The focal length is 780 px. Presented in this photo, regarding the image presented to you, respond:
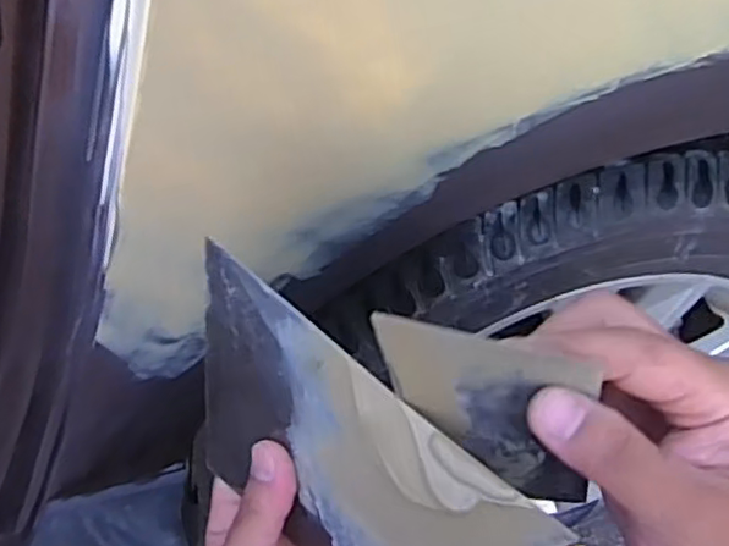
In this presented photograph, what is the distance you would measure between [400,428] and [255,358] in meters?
0.07

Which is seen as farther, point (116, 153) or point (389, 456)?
point (116, 153)

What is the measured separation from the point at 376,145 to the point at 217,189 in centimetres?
8.8

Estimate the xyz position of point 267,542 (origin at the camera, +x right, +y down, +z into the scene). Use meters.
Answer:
(-0.041, 0.114, 0.320)

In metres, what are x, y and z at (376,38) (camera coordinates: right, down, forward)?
(0.005, -0.109, 0.379)

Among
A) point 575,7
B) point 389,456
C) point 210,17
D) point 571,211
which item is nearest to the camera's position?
point 389,456

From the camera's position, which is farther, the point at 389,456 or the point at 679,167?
the point at 679,167

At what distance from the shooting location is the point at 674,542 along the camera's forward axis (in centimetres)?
25.7

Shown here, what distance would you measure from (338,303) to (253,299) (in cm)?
28.6

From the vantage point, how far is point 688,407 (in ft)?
0.88

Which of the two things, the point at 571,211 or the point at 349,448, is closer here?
the point at 349,448

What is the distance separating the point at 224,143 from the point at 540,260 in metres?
0.27

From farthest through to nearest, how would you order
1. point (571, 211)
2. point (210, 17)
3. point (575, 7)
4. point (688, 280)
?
point (688, 280) > point (571, 211) > point (575, 7) > point (210, 17)

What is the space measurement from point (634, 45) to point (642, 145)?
0.369 ft

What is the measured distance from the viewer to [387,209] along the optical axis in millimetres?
447

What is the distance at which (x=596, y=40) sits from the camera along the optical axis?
410 millimetres

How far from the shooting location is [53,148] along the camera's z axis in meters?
0.43

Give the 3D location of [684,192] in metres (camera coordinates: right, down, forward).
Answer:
(0.230, -0.057, 0.579)

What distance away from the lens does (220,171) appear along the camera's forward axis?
41.4 centimetres

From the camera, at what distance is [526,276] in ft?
1.90

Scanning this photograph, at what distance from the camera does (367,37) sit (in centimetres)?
37.8

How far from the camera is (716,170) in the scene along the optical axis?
59.3 cm

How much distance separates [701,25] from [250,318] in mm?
281
